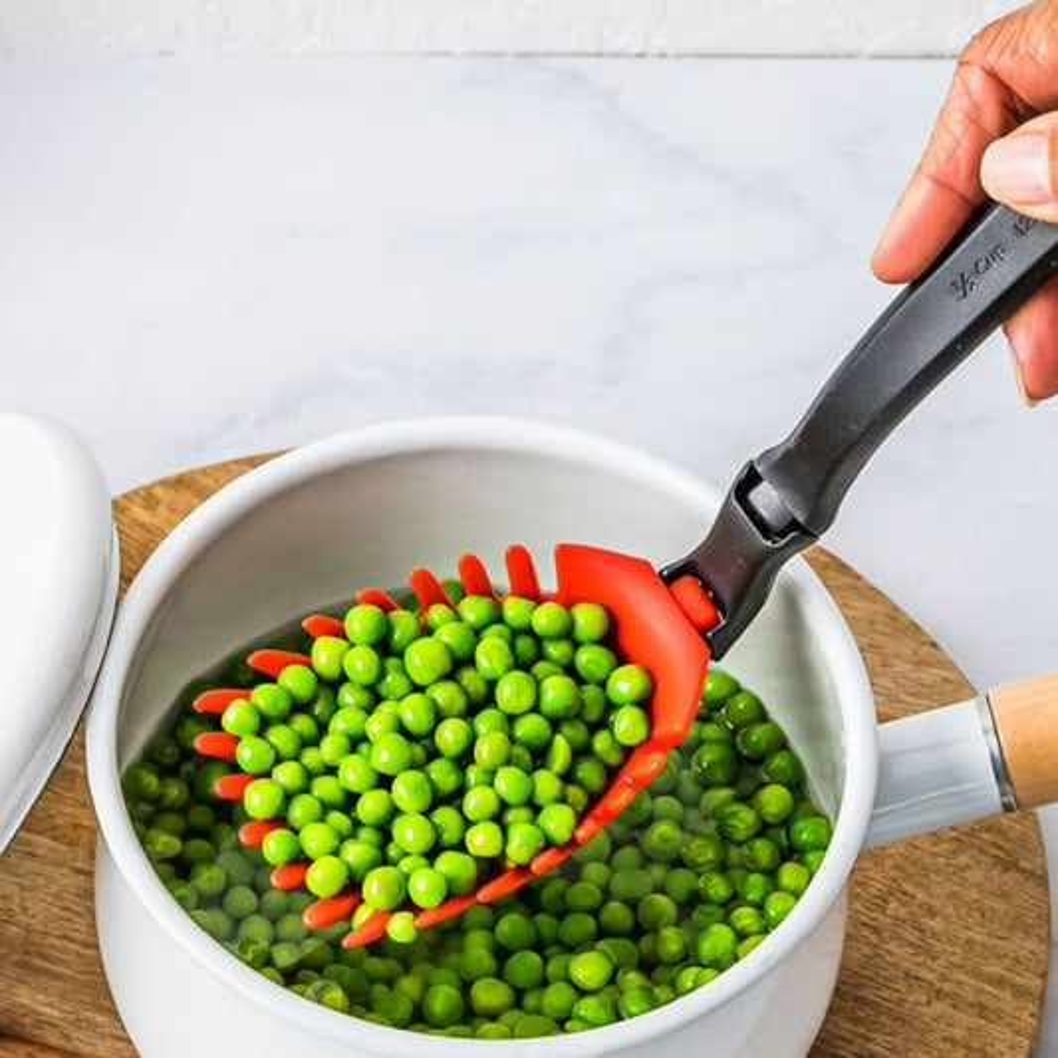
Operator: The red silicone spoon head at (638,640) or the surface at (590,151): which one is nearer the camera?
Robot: Pretty sure it's the red silicone spoon head at (638,640).
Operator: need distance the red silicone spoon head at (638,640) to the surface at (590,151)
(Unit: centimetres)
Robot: Best guess: 28.4cm.
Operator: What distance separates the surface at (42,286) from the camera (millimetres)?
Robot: Somewhere near 811mm.
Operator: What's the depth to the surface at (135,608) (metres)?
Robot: The surface at (135,608) sits about 0.575m away.
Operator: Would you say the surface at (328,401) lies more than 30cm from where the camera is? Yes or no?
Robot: Yes.
